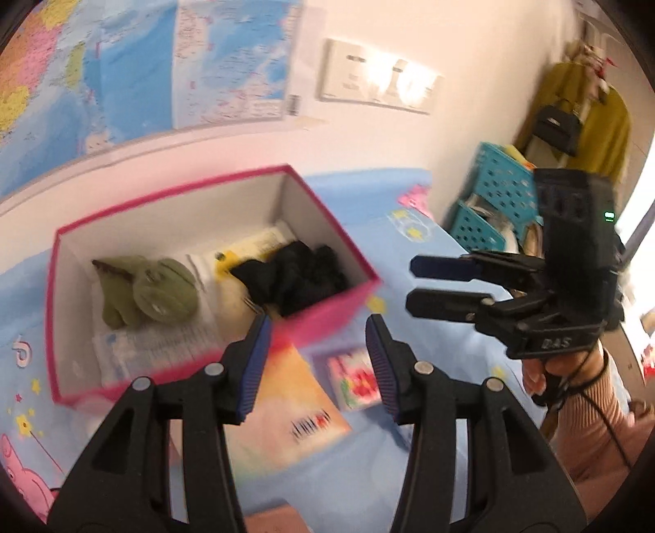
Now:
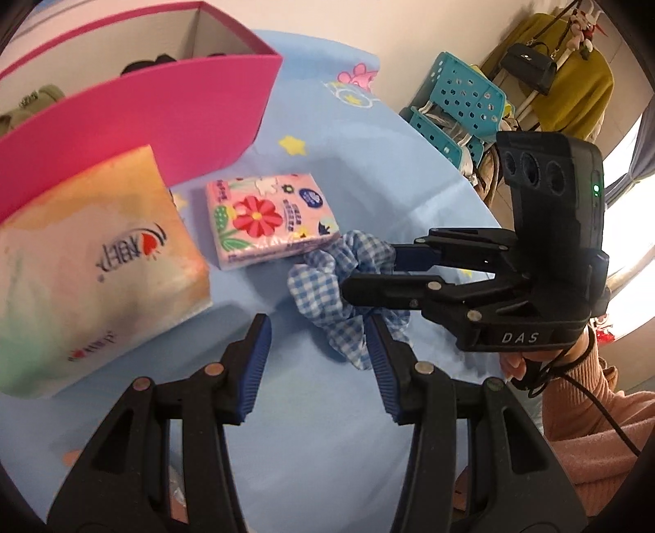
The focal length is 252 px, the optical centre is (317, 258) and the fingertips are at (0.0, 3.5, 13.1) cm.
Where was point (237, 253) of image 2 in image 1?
[356, 407]
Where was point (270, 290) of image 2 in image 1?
[376, 416]
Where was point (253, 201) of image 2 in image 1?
[362, 373]
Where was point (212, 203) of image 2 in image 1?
[336, 376]
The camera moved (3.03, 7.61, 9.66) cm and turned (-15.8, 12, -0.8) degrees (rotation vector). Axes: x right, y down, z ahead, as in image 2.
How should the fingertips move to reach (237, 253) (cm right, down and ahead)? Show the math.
Match in image 1: (356, 407)
Lens distortion: too large to triangulate
Estimated depth ≈ 12.6 cm
Right of the camera = (x - centre x) · depth / focal length = (237 - 317) · 12.6 / 252 = -4.0 cm
Down from the camera = (y - centre y) · depth / focal length = (253 - 258) · 12.6 / 252 = -0.2 cm
Offset = (right, down, depth) - fingertips = (-4.0, -0.2, 12.6) - (0.0, 3.5, 13.1) = (-4.0, -3.7, -0.5) cm
If I closed now, would that point be between the fingertips? no
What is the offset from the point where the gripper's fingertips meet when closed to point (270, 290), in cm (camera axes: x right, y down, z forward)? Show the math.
Match in image 1: (376, 416)
Lens distortion: too large to triangulate
Estimated depth ≈ 14.8 cm
Right of the camera = (x - centre x) · depth / focal length = (270 - 317) · 14.8 / 252 = -2.8 cm
Down from the camera = (y - centre y) · depth / focal length = (290 - 258) · 14.8 / 252 = 1.9 cm
Offset = (right, down, depth) - fingertips = (-2.8, 1.9, 14.8) - (0.0, 3.5, 13.1) = (-2.8, -1.6, 1.7) cm
If I closed now, would that point be between the fingertips? no
